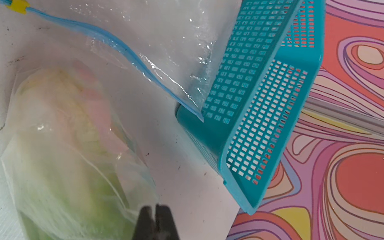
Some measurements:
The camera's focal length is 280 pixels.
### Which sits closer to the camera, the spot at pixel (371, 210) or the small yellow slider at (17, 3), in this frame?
the small yellow slider at (17, 3)

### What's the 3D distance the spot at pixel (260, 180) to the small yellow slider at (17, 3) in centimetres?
about 48.4 centimetres

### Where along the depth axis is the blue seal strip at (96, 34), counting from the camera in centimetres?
about 25.4 centimetres

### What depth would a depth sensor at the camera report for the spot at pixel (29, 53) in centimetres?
about 20.8 centimetres

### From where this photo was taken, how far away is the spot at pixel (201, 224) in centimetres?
about 65.0 centimetres

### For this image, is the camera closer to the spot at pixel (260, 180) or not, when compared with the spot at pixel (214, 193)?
yes

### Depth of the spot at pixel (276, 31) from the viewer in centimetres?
about 39.2 centimetres

